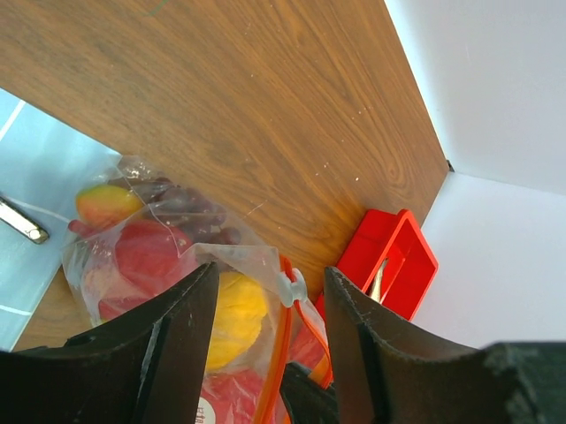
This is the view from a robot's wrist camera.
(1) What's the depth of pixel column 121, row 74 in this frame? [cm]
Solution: 29.2
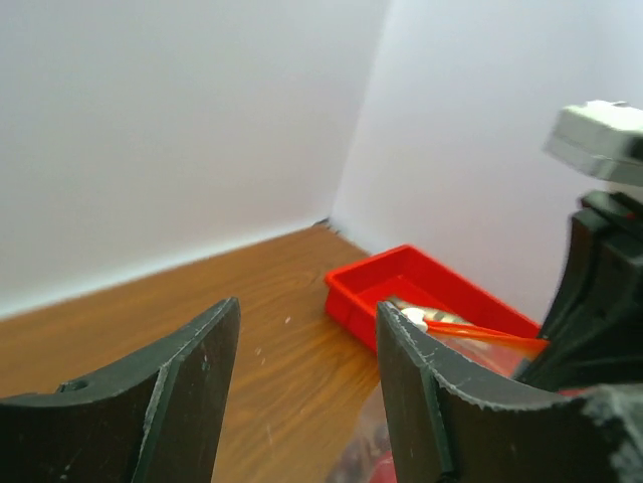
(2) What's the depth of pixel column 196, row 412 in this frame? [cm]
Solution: 9.9
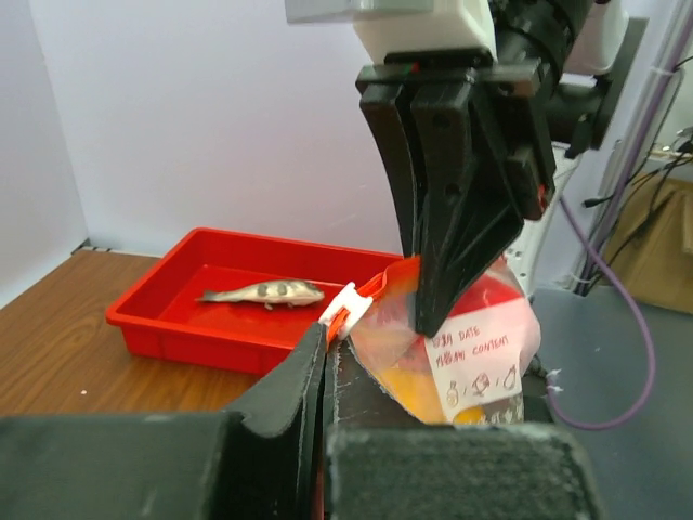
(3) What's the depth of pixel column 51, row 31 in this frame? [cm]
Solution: 71.2
